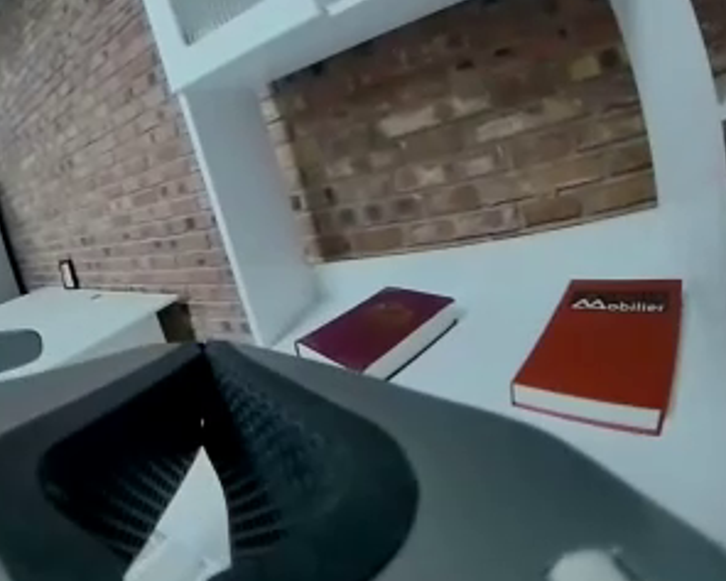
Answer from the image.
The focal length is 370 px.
what depth is the surface at (472, 91) at
Measure in metres. Tell me briefly. 0.659 metres or so.
What's the distance from my viewpoint to the surface at (101, 248) (metres)? Tell me briefly. 1.230 metres.
How far is the surface at (79, 317) from where the picture was taken (metres)? Answer in a sentence. The camera is 1.073 metres from the surface at (79, 317).
How far is the surface at (118, 133) beyond the surface at (121, 67) as seen from the camera (metres)? Tell me briefly. About 0.124 metres further away.
Guess how far the surface at (101, 96) is from the lens. Measure in metres. Tell me briefly. 0.893 metres.
Distance of the surface at (101, 248) relative to the surface at (121, 67) (metres)? Tell me briefly. 0.758 metres
At what distance from the camera does the surface at (62, 341) appear (metres)? Tell me briefly. Roughly 0.888 metres.
